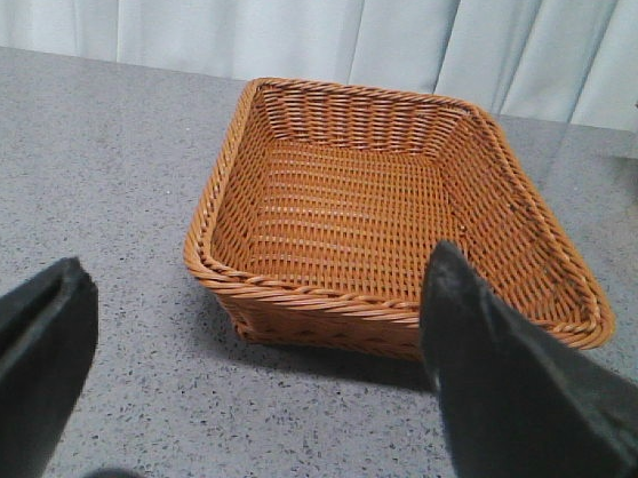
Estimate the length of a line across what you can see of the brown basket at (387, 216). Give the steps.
True span ≈ 24.6 cm
Opposite edges: (199, 202), (572, 242)
Span in pixels = √((572 − 199)² + (242 − 202)²) = 375 px
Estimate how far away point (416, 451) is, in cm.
29.8
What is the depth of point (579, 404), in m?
0.069
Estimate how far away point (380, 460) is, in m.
0.291
